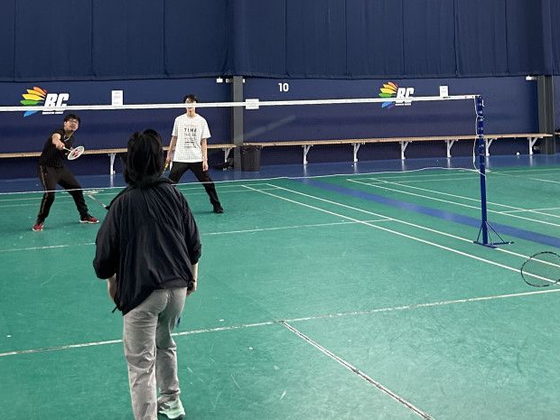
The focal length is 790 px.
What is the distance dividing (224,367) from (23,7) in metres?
19.6

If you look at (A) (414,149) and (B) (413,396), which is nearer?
(B) (413,396)

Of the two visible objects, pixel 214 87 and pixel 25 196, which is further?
pixel 214 87

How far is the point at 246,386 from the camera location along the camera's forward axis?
5.42 meters

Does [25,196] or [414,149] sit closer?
[25,196]

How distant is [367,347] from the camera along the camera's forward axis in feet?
20.5

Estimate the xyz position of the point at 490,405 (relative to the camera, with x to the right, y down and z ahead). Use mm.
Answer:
(1333, 1233, 4932)

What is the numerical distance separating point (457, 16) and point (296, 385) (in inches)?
967

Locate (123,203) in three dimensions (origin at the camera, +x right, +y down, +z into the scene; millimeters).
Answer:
(-882, -36, 4464)

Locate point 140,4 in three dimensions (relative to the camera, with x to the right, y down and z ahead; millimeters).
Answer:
(-4249, -6250, 24134)

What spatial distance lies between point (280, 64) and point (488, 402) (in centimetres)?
2168

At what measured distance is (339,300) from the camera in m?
7.83

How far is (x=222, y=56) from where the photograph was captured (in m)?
24.9

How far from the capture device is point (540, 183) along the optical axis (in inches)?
725

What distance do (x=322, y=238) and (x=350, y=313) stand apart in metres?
4.28

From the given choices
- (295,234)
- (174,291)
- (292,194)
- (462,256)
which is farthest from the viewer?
(292,194)

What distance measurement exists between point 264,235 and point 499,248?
3.58 m

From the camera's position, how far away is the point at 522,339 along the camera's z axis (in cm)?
632

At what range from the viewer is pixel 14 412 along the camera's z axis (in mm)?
5010

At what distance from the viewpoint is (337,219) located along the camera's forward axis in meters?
13.5

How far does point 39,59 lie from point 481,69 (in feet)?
49.7

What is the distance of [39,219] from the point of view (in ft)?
42.8

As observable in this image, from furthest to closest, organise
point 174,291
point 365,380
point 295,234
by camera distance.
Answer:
point 295,234, point 365,380, point 174,291
